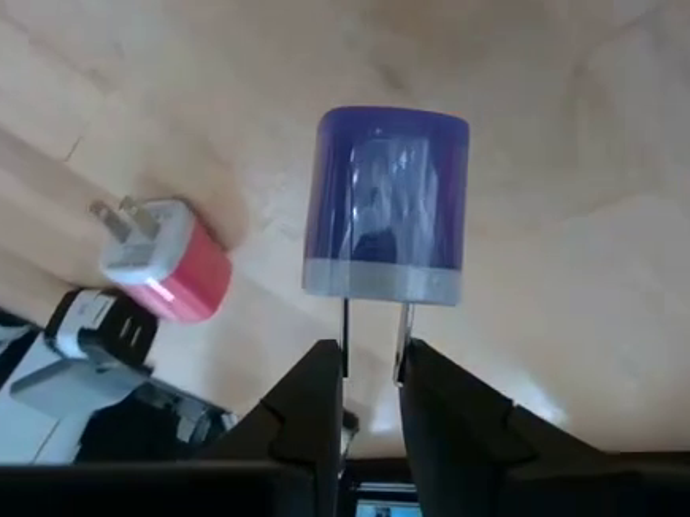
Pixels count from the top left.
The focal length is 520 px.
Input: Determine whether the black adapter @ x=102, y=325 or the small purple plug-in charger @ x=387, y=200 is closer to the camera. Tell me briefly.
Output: Closer: the small purple plug-in charger
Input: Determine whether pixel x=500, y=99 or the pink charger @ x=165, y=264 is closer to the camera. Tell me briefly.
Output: Closer: pixel x=500, y=99
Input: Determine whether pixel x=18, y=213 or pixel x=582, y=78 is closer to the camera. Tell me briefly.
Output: Closer: pixel x=582, y=78
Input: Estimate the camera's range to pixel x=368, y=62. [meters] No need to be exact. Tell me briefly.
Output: Pixel x=368, y=62 sits about 0.12 metres away.
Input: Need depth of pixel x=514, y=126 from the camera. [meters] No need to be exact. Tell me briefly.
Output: Close to 0.13 metres.
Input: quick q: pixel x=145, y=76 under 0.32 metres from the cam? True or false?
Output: True.
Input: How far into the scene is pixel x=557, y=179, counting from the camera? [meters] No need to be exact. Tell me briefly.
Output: About 0.14 metres.
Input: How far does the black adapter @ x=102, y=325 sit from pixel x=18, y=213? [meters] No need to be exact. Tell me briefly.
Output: Approximately 0.06 metres.
